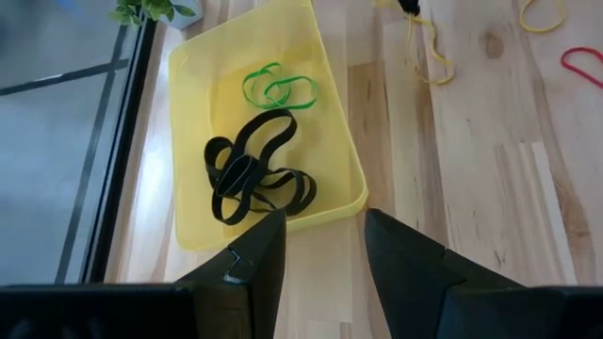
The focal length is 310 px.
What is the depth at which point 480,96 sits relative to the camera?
0.302 meters

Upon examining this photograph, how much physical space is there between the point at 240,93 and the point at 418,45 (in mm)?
225

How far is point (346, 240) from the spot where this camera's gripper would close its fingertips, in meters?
0.205

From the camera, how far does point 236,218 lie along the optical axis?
0.313 metres

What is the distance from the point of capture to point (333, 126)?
13.63 inches

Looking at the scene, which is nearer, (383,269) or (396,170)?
(383,269)

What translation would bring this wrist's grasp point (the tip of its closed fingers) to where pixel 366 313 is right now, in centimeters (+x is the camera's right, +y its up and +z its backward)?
(4.7, -11.1, -17.2)

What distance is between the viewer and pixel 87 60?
7.028 feet

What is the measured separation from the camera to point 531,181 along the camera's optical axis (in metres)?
0.266

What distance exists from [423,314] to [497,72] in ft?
1.045

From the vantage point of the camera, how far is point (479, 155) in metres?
0.287

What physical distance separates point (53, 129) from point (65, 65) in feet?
1.728

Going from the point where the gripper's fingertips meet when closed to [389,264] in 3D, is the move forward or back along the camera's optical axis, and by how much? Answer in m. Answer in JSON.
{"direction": "back", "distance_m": 0.026}

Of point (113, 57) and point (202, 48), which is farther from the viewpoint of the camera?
point (113, 57)

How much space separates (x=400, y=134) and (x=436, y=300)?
275 mm

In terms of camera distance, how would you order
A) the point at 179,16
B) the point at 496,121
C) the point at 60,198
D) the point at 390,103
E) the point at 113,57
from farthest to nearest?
the point at 113,57 > the point at 60,198 > the point at 179,16 > the point at 390,103 > the point at 496,121

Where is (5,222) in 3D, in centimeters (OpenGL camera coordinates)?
(-189.0, -31.9, -191.3)

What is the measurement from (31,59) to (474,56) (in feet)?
10.507

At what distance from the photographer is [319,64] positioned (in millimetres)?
377

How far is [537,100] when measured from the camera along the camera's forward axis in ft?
0.930

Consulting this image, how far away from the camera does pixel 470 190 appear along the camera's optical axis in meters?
0.281

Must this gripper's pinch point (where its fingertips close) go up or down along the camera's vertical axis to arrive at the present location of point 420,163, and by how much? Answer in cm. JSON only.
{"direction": "up", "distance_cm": 2.8}

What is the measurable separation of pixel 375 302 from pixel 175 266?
23.4 centimetres

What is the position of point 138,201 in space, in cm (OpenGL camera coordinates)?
(-22.5, -3.9, -41.1)

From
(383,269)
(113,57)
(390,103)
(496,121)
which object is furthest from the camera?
(113,57)

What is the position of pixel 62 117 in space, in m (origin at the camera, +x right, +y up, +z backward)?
(-1.631, 0.372, -2.040)

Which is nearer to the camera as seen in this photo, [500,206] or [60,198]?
[500,206]
